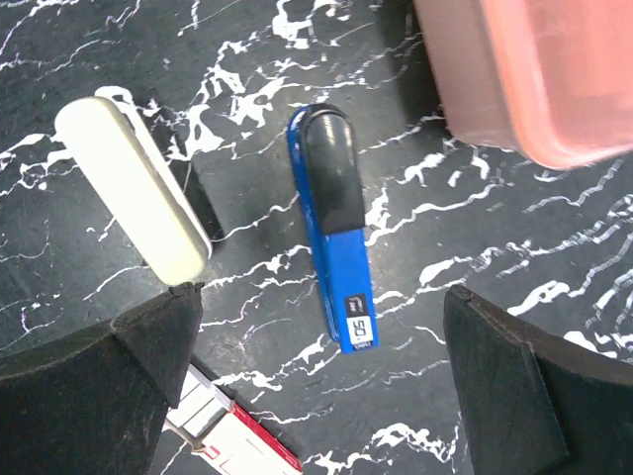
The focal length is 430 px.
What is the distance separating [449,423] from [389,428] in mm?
47

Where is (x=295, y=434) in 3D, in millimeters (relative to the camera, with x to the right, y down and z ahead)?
(-15, 139, 302)

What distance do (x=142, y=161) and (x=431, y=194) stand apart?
0.176 m

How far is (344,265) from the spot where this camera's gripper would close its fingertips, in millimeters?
89

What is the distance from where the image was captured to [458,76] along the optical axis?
0.219 metres

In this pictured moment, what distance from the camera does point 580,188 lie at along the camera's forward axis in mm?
293

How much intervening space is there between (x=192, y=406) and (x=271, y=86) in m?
0.210

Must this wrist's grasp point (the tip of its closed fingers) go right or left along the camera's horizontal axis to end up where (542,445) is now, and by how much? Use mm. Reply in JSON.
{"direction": "right", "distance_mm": 40}

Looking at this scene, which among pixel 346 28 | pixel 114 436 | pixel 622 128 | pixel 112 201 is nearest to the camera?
pixel 114 436

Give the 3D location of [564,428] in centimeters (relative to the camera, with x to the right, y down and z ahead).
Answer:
(4.1, 3.1, 6.7)

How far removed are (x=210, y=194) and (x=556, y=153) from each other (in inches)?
7.56

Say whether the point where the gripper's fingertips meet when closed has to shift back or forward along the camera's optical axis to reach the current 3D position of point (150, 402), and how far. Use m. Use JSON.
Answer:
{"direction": "back", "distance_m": 0.037}

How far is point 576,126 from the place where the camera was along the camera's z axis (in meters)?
0.150

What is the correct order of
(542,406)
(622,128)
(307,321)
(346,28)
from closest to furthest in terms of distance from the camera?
(542,406)
(622,128)
(346,28)
(307,321)

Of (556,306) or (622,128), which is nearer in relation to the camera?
(622,128)

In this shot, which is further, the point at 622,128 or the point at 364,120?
the point at 364,120

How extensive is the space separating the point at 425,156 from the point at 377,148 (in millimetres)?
33

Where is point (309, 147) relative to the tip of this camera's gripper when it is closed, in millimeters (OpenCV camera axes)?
(-5, -63, 62)

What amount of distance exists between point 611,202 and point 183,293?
12.02 inches

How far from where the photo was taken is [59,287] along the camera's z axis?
0.270 metres

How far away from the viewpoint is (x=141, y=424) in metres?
0.107

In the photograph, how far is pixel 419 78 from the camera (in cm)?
27.0

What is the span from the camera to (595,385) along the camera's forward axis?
0.058 m

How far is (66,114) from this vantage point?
0.204 meters

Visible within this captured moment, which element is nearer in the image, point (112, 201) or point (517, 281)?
point (112, 201)

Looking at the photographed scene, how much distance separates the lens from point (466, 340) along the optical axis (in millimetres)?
119

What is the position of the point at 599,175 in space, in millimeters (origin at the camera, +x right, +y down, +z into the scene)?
(203, -44, 293)
